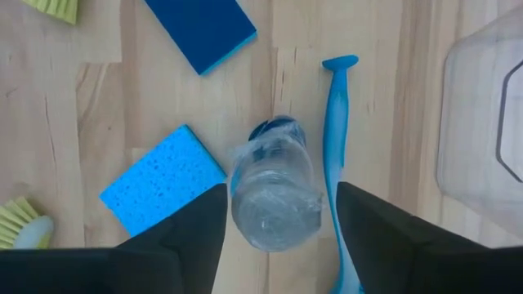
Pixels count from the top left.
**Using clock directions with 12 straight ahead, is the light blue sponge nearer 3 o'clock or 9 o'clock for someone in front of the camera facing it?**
3 o'clock

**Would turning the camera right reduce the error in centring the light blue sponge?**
no

